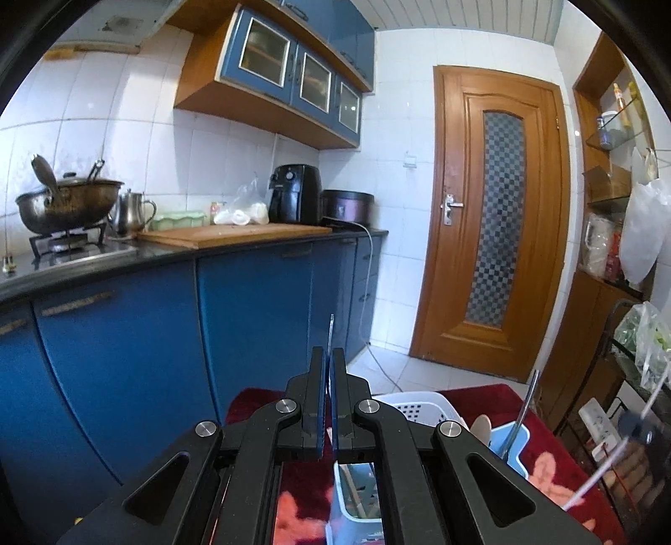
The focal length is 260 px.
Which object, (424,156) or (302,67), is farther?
(424,156)

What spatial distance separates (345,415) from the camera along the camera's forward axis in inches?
2.95

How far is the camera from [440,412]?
305 millimetres

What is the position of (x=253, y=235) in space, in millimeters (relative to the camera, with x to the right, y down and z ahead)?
(-194, -130, 621)

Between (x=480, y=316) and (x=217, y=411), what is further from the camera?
(x=480, y=316)

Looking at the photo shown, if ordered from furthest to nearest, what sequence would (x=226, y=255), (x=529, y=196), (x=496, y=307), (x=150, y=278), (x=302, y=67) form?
(x=496, y=307) → (x=529, y=196) → (x=302, y=67) → (x=226, y=255) → (x=150, y=278)

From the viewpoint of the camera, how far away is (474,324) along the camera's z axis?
1.380m

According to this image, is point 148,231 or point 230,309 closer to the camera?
point 230,309

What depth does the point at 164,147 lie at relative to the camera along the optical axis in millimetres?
747

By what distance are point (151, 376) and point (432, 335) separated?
1.488 meters

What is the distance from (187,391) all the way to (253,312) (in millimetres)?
291

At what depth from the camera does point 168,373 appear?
484 mm

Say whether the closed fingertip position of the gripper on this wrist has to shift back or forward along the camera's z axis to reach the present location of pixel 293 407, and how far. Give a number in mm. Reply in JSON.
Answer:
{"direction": "back", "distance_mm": 52}

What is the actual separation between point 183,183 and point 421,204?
1.261 meters

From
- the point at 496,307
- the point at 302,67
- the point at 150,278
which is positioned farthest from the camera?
the point at 496,307

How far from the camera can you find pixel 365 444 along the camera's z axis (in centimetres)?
6.6

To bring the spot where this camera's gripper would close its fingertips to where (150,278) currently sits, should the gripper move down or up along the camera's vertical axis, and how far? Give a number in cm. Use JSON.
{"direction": "up", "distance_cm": 5.2}

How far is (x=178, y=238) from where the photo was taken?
19.99 inches

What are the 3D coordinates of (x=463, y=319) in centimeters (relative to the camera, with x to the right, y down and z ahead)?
(79.3, 19.0, 140.8)

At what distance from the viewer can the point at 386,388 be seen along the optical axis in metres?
1.311

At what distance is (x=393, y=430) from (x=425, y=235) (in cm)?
152.0

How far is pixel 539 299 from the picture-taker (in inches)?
45.36

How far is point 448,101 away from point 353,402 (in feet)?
5.561

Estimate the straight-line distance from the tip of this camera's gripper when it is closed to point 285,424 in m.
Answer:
0.060

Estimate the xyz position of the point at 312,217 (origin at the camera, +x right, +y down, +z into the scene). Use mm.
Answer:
(-83, -318, 1147)

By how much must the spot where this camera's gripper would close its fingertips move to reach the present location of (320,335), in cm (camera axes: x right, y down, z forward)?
(-4.6, 17.1, 97.1)

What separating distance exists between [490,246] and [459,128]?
0.710m
